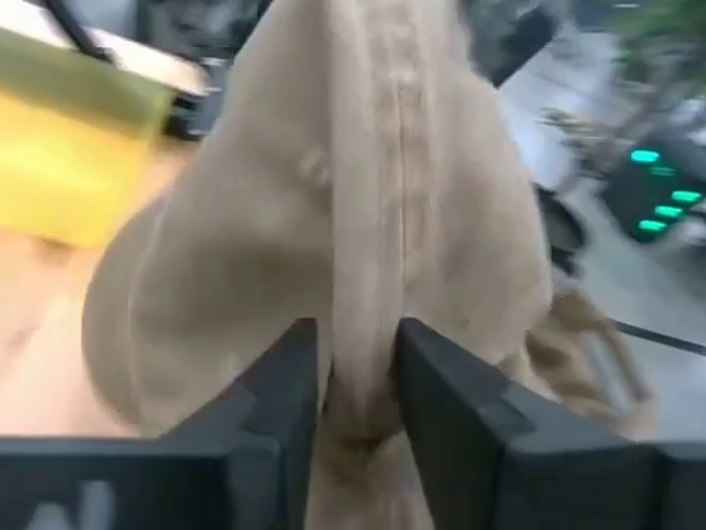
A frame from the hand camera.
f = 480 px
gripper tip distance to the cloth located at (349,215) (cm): 3
